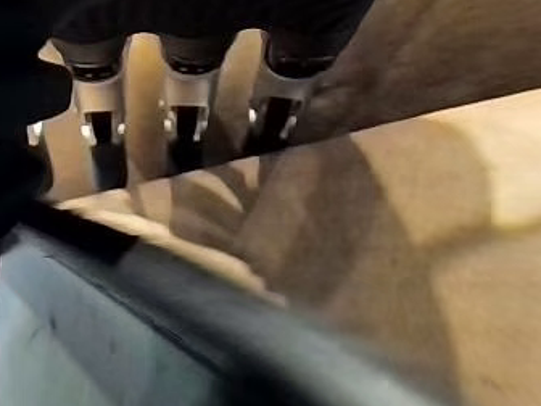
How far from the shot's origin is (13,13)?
0.173ft

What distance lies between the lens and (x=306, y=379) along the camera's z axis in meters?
0.093

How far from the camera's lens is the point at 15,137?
0.059 metres

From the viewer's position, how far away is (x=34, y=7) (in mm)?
55

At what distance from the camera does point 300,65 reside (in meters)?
0.114

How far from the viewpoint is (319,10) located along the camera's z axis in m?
0.095

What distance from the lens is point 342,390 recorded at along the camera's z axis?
0.300 ft

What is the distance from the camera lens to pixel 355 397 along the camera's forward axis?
0.091 meters

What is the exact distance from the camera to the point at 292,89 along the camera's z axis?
0.122 m
